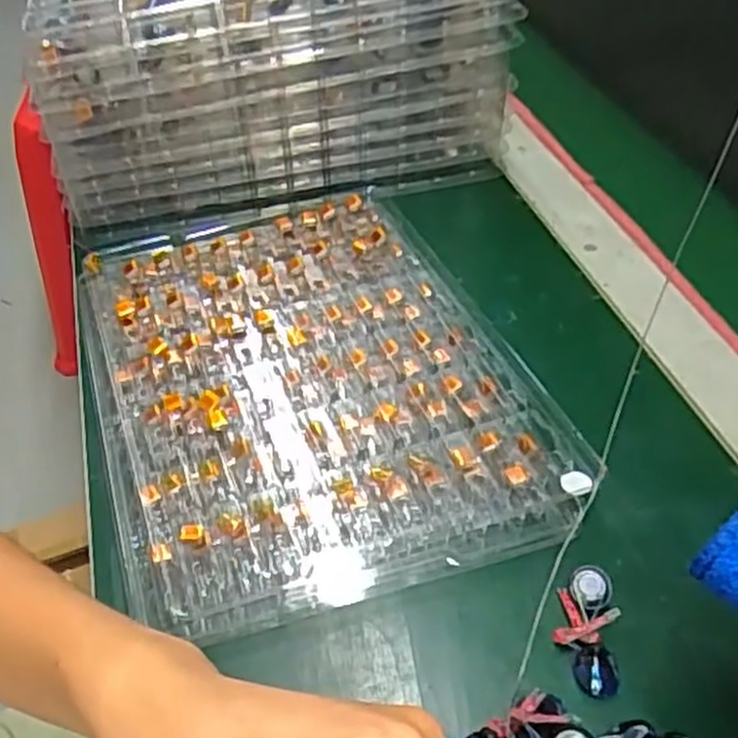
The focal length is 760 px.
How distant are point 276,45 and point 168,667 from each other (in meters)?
0.372

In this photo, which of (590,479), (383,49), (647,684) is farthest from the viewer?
(383,49)

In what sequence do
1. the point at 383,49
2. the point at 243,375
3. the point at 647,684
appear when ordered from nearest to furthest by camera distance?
1. the point at 647,684
2. the point at 243,375
3. the point at 383,49

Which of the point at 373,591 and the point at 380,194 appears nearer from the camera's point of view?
the point at 373,591

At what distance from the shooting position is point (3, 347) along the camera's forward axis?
1.740m

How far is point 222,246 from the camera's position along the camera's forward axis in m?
0.461

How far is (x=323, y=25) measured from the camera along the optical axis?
0.472m

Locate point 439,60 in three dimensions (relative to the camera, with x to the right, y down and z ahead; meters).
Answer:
(0.039, -0.188, 0.507)

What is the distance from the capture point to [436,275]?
456 millimetres

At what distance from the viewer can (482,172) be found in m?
0.558

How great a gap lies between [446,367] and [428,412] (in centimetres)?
3.4

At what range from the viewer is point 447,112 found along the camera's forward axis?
52.4 centimetres

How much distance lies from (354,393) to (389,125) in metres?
0.218

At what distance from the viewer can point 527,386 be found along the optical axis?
387 millimetres

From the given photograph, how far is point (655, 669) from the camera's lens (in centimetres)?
30.1

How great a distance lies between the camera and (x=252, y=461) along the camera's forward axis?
34.9 centimetres

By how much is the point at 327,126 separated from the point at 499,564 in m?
0.312

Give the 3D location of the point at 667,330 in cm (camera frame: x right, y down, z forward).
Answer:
(15.3, -1.7, 43.1)

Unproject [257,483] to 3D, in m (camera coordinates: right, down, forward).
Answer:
(-0.052, 0.053, 0.341)

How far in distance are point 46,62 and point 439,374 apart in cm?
29.4

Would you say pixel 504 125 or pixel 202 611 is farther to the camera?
pixel 504 125

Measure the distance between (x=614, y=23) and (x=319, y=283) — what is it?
737 mm

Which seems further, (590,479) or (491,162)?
(491,162)
